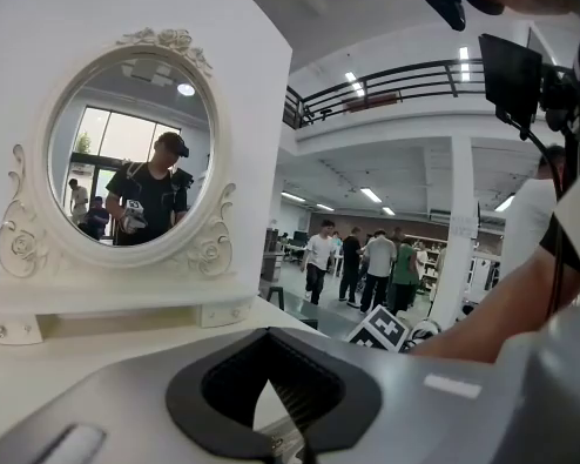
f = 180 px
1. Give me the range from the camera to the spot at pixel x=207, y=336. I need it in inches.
14.5 in
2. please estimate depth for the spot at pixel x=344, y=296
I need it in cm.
354.5 cm
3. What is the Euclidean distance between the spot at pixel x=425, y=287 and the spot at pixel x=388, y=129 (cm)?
453.4 cm
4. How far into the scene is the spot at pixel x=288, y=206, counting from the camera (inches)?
184.5 in
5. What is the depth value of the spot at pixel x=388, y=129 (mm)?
2028 mm
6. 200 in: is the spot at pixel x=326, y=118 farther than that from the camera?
no
